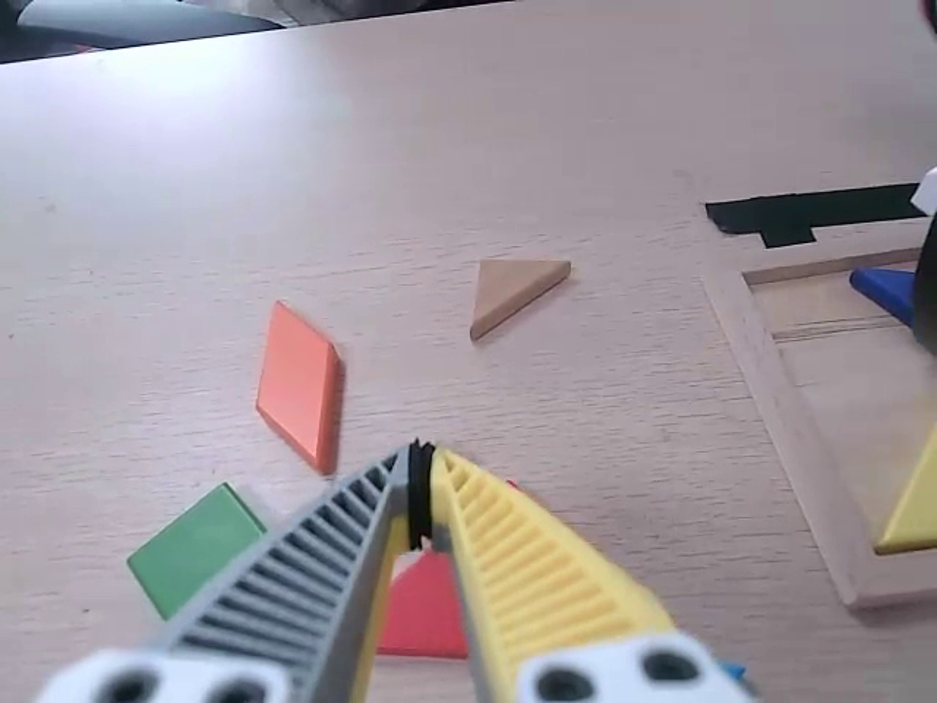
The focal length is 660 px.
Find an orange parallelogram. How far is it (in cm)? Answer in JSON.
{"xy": [296, 384], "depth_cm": 22.9}
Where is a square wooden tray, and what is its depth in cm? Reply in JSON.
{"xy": [754, 368], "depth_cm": 21.9}
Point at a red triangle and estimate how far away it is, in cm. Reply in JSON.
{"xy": [426, 607], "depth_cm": 18.3}
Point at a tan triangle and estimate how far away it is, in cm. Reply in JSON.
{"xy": [516, 287], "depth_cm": 24.7}
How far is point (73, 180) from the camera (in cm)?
32.1
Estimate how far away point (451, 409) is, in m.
0.226
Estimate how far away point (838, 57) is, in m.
0.308
